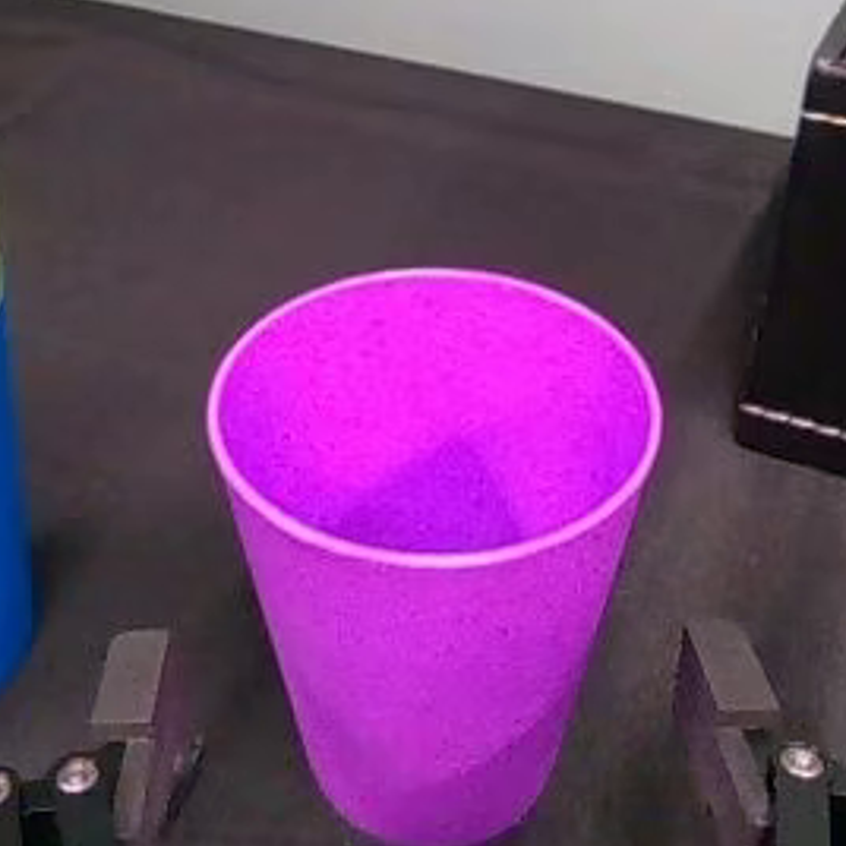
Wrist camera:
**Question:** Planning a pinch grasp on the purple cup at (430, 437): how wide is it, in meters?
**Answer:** Around 0.05 m across.

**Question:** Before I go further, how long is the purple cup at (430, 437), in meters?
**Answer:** Estimated 0.09 m.

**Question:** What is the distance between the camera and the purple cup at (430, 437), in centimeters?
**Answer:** Depth: 22 cm.

